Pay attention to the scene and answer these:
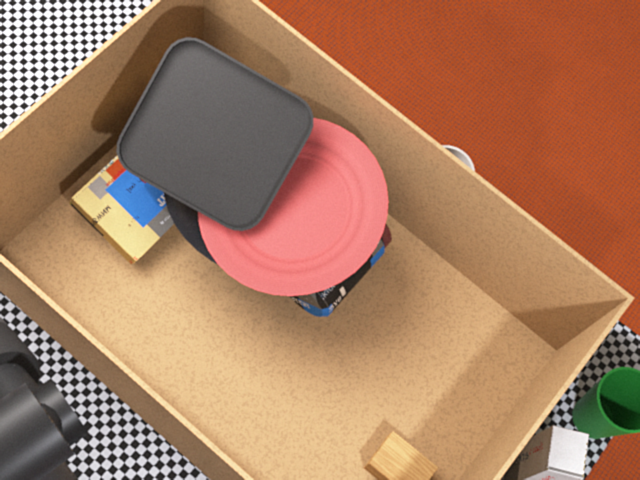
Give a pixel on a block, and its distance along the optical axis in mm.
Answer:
[399,461], 1086 mm

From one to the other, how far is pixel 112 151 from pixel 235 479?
0.485 meters

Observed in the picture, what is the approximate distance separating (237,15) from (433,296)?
0.417m

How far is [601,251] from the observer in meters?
2.125

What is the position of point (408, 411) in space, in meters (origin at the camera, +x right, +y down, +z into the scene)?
(0.105, 0.204, 1.149)

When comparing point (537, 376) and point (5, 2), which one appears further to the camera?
point (5, 2)

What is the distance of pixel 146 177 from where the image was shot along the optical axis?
1061mm

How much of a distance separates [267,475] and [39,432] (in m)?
0.528

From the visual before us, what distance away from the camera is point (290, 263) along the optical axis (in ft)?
3.466

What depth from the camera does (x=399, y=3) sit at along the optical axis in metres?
2.299

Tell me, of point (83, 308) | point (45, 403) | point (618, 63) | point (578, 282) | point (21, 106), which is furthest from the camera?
point (618, 63)

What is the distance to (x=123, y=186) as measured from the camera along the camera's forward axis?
1.150 m

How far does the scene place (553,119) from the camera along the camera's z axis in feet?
7.323

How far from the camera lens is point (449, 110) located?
7.247 ft

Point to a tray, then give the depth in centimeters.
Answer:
(214, 134), 105.6 centimeters

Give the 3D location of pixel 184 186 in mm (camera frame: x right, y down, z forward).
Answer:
(-149, -59, 1063)

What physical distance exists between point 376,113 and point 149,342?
0.380 meters

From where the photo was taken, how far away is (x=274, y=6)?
2255mm

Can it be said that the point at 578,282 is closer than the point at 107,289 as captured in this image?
Yes
